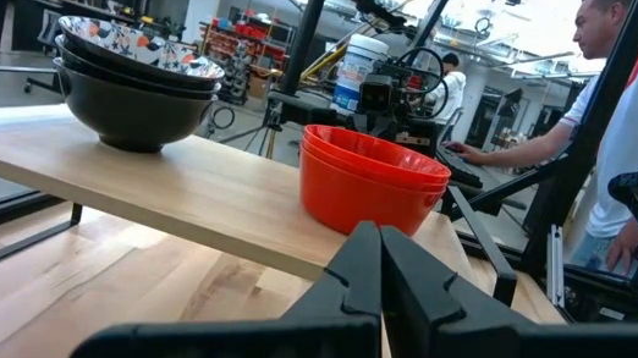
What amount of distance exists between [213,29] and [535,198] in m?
3.802

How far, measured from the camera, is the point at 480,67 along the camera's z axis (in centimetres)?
409.2

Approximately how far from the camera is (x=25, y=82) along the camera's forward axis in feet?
9.354

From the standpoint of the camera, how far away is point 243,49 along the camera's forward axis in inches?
155.50

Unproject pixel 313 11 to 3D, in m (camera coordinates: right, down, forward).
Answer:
(-0.016, -0.538, 1.263)

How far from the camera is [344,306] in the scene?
63 mm

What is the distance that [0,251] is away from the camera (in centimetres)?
43.9

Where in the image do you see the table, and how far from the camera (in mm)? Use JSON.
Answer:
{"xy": [227, 188], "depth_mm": 349}

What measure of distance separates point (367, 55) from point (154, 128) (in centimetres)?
95.0

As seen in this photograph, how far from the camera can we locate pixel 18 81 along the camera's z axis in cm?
284.8

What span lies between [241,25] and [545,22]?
121.81 inches

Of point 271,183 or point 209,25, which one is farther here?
point 209,25

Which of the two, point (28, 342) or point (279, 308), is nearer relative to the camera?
point (28, 342)

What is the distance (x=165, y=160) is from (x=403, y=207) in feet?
0.736

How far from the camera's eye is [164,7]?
13.116 ft

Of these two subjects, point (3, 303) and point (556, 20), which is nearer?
point (3, 303)

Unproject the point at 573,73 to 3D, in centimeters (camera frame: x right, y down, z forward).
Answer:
(264.5, -109.1, 388.4)

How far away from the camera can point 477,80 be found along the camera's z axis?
4.128 m
